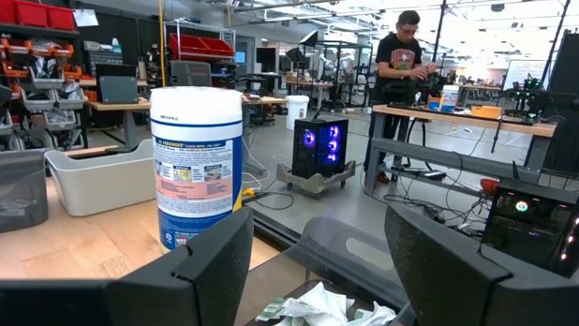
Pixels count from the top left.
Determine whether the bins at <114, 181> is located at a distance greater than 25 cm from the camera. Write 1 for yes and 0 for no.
1
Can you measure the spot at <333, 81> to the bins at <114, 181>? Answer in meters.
4.640
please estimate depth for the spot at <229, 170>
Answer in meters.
0.372
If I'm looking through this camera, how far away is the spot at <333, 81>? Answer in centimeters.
484.5
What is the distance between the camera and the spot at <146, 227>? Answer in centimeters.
46.9
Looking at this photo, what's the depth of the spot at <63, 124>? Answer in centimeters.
230.9
